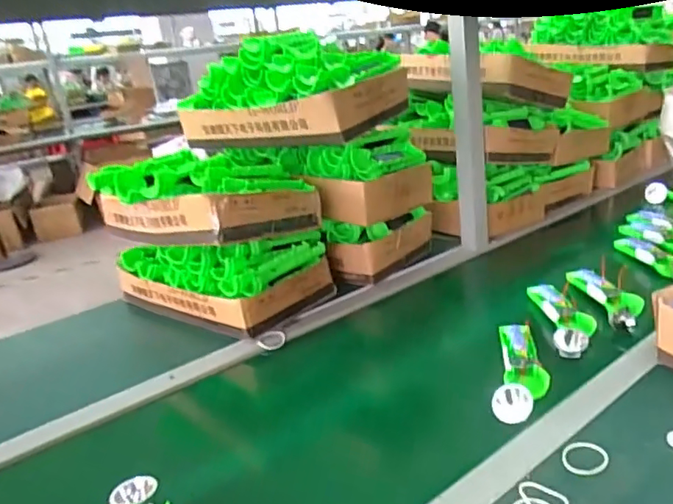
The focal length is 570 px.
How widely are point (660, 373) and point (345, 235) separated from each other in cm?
60.4

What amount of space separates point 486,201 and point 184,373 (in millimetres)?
685

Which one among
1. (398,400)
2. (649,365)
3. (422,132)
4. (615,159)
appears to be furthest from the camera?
(615,159)

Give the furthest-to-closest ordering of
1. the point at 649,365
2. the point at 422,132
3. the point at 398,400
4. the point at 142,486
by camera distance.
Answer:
the point at 422,132, the point at 398,400, the point at 649,365, the point at 142,486

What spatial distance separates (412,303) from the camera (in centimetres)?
117.0

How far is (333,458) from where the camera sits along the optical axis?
1.051 metres

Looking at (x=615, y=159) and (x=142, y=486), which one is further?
(x=615, y=159)

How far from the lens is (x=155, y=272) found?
109.4cm

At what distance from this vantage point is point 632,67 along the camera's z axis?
1569mm

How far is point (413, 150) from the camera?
112.3cm

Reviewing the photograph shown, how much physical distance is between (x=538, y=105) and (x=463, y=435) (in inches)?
30.23

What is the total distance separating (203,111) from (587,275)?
777 mm

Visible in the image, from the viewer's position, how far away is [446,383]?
3.938 ft

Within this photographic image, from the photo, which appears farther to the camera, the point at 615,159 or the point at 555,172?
the point at 615,159

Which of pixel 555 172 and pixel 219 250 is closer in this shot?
pixel 219 250

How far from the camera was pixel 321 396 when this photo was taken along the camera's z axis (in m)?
1.045

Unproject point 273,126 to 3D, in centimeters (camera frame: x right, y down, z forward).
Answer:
(-11.1, -22.2, 101.4)

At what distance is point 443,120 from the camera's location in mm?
1290

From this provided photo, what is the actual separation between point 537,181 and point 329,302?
0.622 m

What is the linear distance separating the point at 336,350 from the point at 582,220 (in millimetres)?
826

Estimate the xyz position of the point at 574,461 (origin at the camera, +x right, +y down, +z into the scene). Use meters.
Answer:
(0.248, 0.220, 0.581)

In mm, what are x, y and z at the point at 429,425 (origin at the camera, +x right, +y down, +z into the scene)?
(192, 359, 1166)

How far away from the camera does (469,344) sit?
124.1 cm
